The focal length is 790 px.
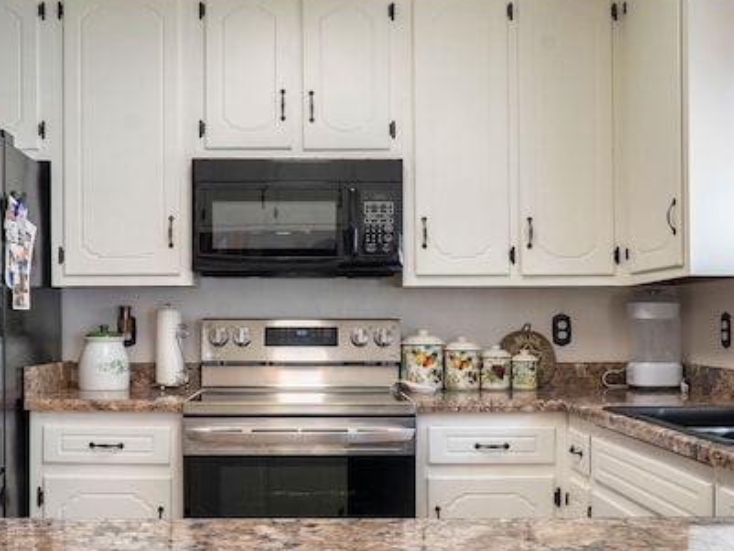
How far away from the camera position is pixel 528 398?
9.11ft

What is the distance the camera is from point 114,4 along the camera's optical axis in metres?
2.85

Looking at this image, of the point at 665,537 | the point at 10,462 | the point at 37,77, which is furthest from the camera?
the point at 37,77

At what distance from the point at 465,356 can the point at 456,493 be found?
612 millimetres

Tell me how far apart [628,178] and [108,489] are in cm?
208

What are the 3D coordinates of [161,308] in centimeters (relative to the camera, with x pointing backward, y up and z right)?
(-306, -13, -81)

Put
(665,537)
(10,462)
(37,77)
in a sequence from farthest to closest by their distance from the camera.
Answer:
(37,77), (10,462), (665,537)

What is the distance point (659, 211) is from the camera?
2.62 meters

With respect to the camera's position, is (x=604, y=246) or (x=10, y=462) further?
(x=604, y=246)

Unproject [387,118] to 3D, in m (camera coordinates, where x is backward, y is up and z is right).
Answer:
(-2.94, 0.57, 0.07)

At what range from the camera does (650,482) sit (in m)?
2.01

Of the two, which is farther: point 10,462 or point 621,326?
point 621,326

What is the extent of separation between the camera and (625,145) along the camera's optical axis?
2.91 m

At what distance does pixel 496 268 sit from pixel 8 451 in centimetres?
179

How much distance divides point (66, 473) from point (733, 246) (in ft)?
7.21

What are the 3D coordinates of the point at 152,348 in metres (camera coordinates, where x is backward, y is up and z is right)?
(-3.08, -0.29, -0.86)

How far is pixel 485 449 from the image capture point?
8.62 feet

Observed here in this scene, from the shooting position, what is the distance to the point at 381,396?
290cm

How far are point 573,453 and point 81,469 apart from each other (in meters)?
1.61

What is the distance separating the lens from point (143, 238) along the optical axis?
282 centimetres

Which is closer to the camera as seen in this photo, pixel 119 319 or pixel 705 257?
pixel 705 257

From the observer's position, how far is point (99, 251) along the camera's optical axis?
2808 millimetres

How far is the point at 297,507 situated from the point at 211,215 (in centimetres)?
107
